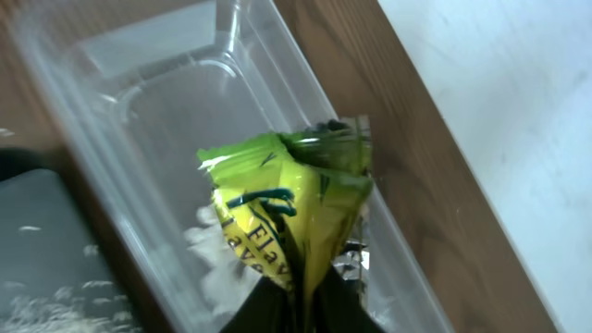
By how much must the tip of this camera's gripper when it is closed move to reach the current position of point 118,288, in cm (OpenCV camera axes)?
(-13.8, 5.9, 13.5)

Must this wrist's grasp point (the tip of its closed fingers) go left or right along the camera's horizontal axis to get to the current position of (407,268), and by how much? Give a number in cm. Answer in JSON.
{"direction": "right", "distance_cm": 11.5}

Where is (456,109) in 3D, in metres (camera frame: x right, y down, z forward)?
(0.178, -0.065, 0.336)

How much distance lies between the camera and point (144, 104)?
0.255 metres

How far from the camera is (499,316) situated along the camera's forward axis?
33.9cm

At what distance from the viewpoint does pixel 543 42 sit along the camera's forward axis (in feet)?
0.781

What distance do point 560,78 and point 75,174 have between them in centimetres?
39.5

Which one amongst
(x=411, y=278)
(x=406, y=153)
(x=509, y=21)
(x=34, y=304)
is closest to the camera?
(x=34, y=304)

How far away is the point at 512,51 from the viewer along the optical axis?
0.851 feet

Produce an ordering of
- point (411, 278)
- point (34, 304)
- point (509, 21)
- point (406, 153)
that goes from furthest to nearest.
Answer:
point (406, 153)
point (411, 278)
point (509, 21)
point (34, 304)

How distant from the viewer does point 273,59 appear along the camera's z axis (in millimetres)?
298

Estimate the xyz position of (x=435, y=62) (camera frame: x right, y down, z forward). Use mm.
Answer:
(150, -116, 328)

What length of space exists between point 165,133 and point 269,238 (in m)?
0.217

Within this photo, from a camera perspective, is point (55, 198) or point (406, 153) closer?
point (55, 198)

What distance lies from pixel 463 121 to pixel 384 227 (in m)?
0.151

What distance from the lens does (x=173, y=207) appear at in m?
0.251

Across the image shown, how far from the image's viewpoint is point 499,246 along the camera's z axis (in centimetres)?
35.6

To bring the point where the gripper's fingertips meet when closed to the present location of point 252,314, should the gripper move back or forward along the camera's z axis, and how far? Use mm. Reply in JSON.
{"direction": "back", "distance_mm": 35}

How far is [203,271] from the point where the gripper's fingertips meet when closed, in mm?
182

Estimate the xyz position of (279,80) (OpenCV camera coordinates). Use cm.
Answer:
(-1.8, -8.6, 29.7)

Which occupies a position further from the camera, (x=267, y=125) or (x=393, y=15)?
(x=393, y=15)

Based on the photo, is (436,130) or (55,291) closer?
(55,291)

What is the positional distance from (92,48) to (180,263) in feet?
0.639

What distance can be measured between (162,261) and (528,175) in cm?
35.7

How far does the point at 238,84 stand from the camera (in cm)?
28.3

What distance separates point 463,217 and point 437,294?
0.305 feet

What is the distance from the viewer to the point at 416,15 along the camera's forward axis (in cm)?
31.8
